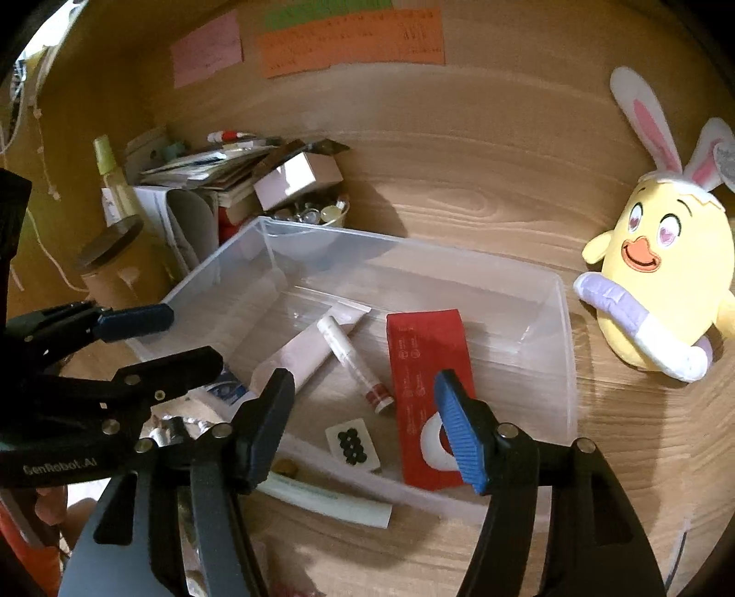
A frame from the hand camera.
point x=213, y=246 distance from lens: 11.1 inches
point x=296, y=158 distance from lens: 9.7 inches
point x=357, y=71 distance from lens: 8.7 inches
